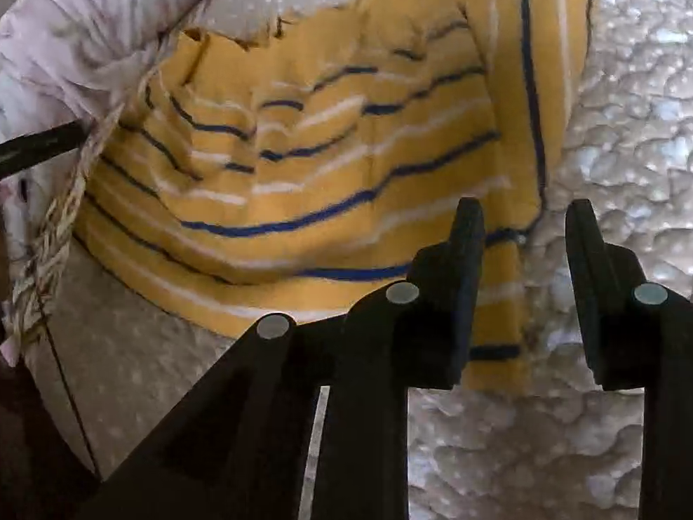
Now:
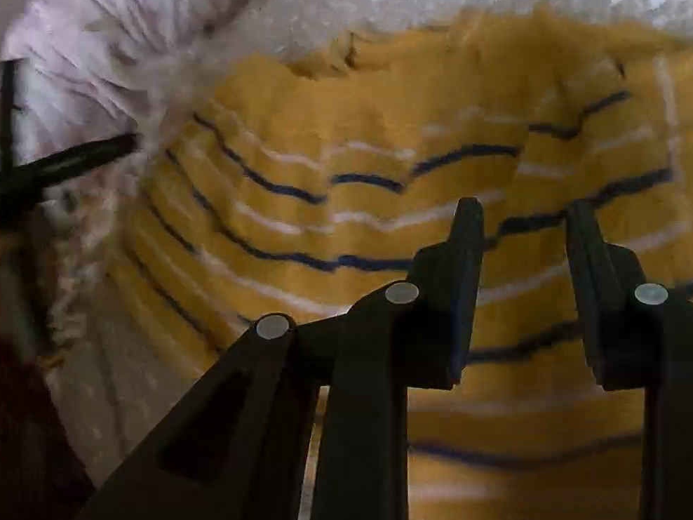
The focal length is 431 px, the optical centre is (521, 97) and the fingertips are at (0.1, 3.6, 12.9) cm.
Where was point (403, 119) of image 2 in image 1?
[307, 62]
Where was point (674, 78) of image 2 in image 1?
[500, 12]
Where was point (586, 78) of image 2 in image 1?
[435, 18]
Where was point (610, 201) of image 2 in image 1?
[436, 90]
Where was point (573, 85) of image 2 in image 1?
[426, 24]
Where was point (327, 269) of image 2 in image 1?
[251, 171]
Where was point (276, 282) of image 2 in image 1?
[212, 187]
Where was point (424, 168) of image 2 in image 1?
[317, 88]
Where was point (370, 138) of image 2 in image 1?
[283, 78]
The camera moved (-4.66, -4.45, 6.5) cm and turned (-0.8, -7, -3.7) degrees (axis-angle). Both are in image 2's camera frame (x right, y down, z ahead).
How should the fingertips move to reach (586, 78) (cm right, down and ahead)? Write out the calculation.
In image 1: (435, 18)
Lens distortion: small
Corrected for the turn = (435, 18) rotated by (0.8, 7, 3.7) degrees = (494, 9)
Parallax in x = 494 - 586 = -92 px
Pixels from centre = 494 - 521 = -27 px
Depth = (focal length · move right - pixels from centre · move ahead) / parallax = (431 · (-4.66) - (-27) · 6.5) / (-92) = (-2008.46 - (-175.5)) / (-92) = -1832.96 / (-92) = 19.9 cm
Right of the camera = (x - centre x) · depth / focal length = (586 - 521) · 19.9 / 431 = 3.0 cm
Down from the camera = (y - centre y) · depth / focal length = (78 - 97) · 19.9 / 431 = -0.9 cm
Offset = (right, down, depth) - fingertips = (3.0, -0.9, 19.9) - (0.1, 3.6, 12.9) = (2.9, -4.5, 7.0) cm
Between the fingers? no
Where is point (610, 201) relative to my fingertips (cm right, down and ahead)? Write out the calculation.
In image 1: (436, 90)
Lens distortion: small
Corrected for the turn = (436, 90) rotated by (0.8, 7, 3.7) degrees = (490, 80)
Parallax in y = 80 - 201 = -121 px
Pixels from centre = 80 - 97 = -17 px
Depth = (focal length · move down - pixels from centre · move ahead) / parallax = (431 · (-4.45) - (-17) · 6.5) / (-121) = (-1917.95 - (-110.5)) / (-121) = -1807.45 / (-121) = 14.9 cm
Right of the camera ≈ 3.2 cm
Down from the camera ≈ 3.8 cm
Offset = (right, down, depth) - fingertips = (3.2, 3.8, 14.9) - (0.1, 3.6, 12.9) = (3.1, 0.2, 2.0) cm
Between the fingers? no
